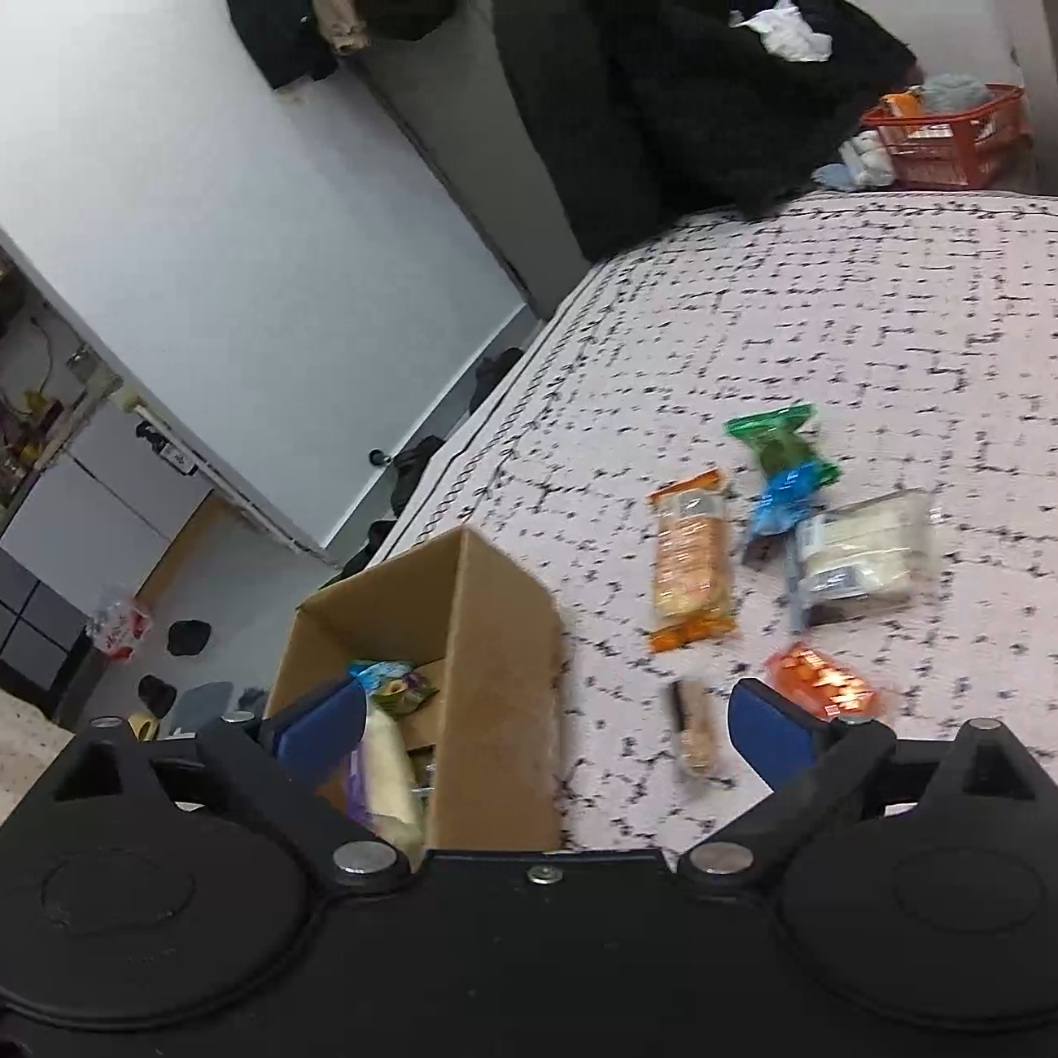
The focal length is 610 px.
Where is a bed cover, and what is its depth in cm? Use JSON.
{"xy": [985, 351], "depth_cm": 29.6}
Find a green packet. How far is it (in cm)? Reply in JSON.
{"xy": [773, 439], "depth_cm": 32.0}
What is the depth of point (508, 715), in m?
0.273
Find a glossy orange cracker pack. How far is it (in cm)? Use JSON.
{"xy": [692, 553], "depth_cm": 32.1}
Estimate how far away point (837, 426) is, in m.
0.338
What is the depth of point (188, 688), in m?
1.562
